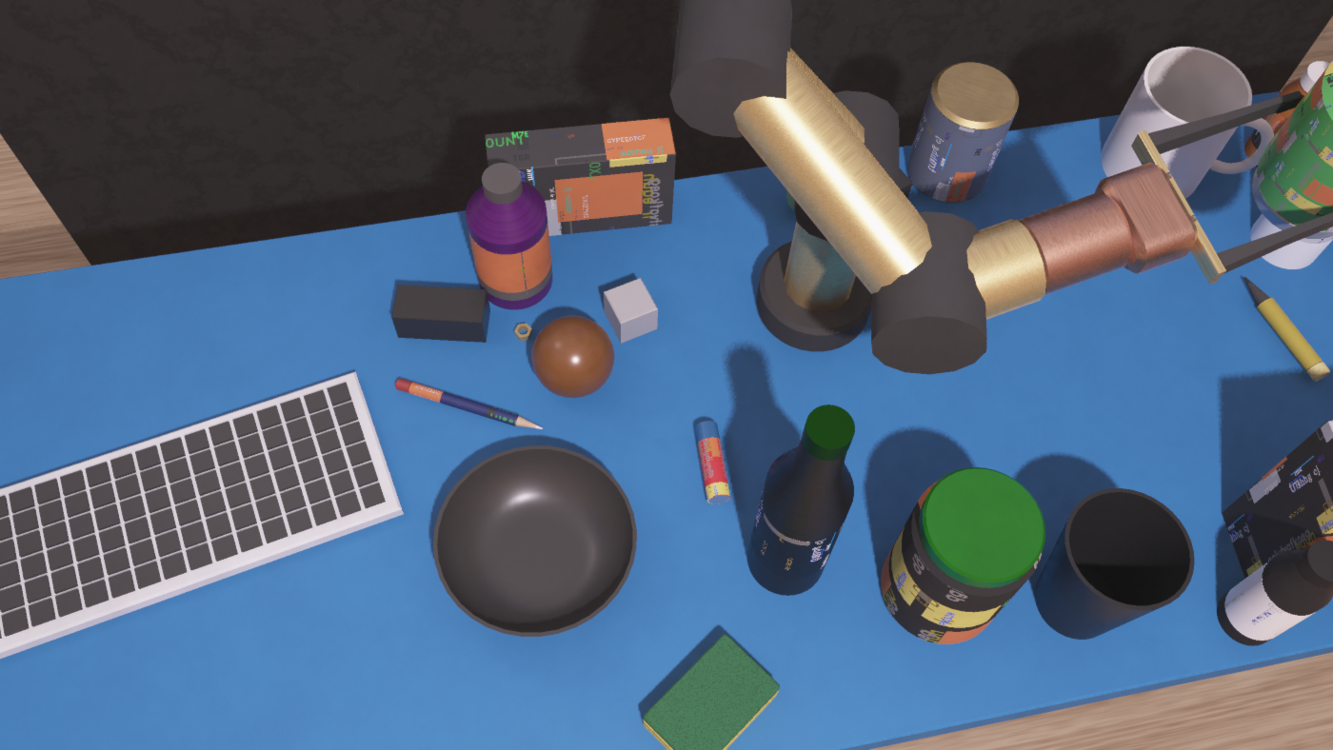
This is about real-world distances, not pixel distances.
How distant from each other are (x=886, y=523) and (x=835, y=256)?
21.3 cm

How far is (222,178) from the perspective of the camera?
1.470 metres

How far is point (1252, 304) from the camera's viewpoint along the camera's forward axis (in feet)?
3.488

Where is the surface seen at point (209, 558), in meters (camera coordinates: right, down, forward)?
(-0.341, 0.137, 0.906)

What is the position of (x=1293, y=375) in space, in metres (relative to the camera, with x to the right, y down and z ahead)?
(0.532, 0.000, 1.030)

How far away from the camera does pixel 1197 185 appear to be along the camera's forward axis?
3.629ft

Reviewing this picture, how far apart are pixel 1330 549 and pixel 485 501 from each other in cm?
60.0

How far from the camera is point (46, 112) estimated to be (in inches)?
52.03

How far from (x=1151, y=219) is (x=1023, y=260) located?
0.093 meters

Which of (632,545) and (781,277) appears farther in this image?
(781,277)

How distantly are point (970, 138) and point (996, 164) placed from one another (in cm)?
11.8

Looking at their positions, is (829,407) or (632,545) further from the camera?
(632,545)

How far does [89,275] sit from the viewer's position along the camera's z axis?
104.0cm

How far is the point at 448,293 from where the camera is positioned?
1.003 m

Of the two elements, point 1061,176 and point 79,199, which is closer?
point 1061,176

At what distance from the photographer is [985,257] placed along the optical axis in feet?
2.570

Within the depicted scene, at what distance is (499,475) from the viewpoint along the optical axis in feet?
3.074

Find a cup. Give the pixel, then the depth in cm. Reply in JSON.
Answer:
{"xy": [1115, 562], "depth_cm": 91.2}

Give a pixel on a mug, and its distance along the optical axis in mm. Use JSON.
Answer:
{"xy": [1189, 99], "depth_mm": 1107}
